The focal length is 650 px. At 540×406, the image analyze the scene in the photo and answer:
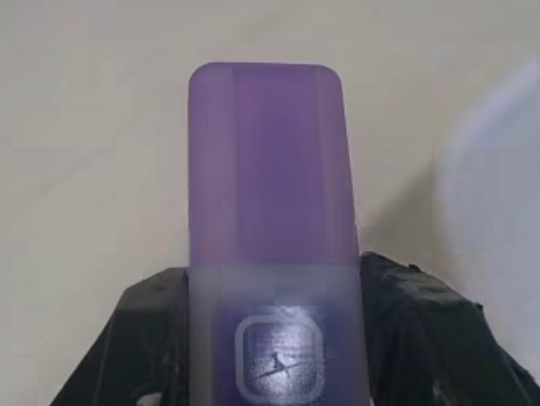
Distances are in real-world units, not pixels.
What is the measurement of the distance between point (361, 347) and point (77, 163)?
18.0 centimetres

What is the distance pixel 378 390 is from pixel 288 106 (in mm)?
44

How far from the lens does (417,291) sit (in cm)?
8.3

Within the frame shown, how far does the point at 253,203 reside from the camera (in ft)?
0.31

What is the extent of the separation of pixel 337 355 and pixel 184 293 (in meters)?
0.02

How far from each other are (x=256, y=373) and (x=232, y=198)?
0.03m

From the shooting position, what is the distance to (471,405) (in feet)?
0.21

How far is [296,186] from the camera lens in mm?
96

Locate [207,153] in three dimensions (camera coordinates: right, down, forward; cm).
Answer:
(-1.0, -0.7, 9.7)

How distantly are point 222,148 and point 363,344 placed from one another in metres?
0.04

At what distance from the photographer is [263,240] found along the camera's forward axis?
0.09 metres

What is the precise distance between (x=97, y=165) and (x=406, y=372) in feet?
0.61

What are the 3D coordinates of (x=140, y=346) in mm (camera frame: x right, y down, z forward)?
(-15, 17, 74)

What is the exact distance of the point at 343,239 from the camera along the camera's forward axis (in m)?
0.10

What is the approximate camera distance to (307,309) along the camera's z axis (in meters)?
0.09

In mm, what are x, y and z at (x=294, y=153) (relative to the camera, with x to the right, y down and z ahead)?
(4, -7, 98)

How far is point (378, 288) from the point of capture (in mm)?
90

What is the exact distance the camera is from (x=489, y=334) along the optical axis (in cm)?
7.5
